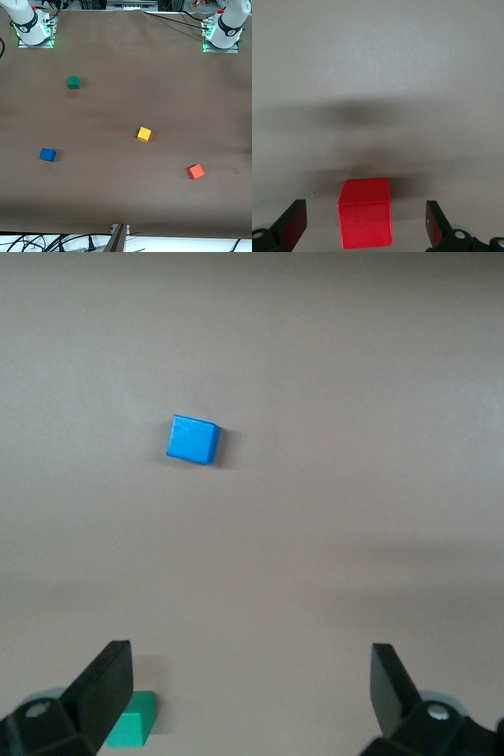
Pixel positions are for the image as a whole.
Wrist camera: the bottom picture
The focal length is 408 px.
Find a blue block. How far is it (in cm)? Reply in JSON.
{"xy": [193, 440], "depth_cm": 47.4}
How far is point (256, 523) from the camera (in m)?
0.533
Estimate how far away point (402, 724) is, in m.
0.103
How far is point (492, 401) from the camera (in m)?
0.516
